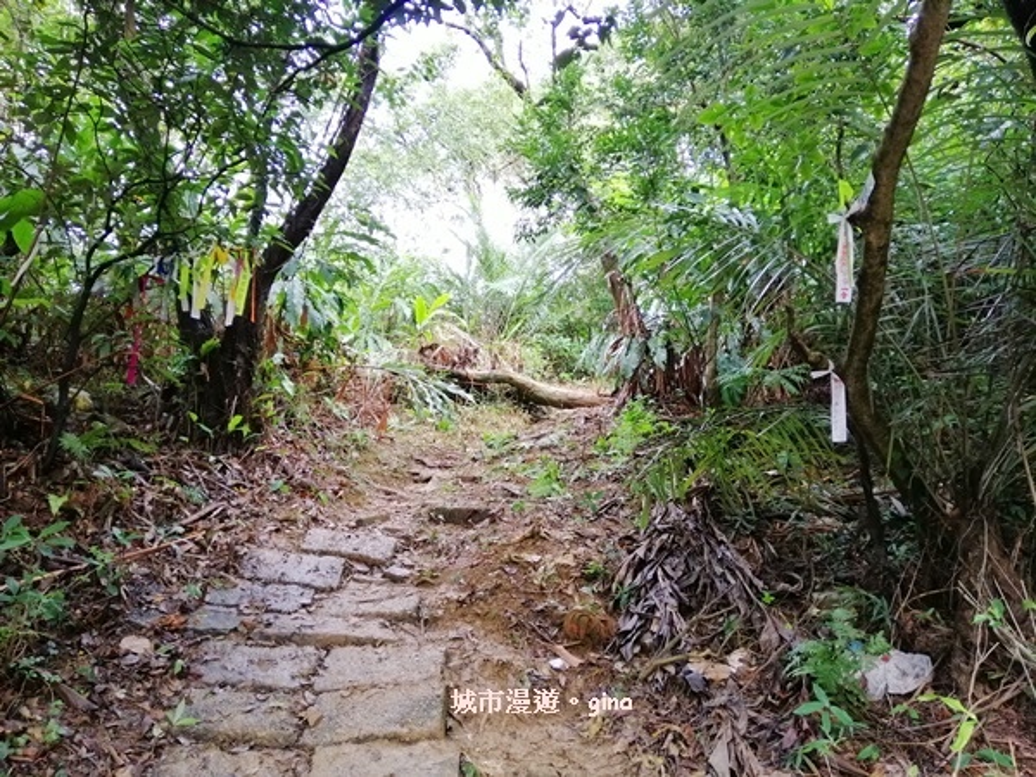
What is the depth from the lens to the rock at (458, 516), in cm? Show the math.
Edge pixels: (428, 515), (495, 515)
Physical size across the line of sight ~ 35.3 cm
Apparent size = 495 - 428 = 67 px
Focal length ~ 780 px
Distance = focal length * physical size / apparent size = 780 * 35.3 / 67 = 411.0 cm
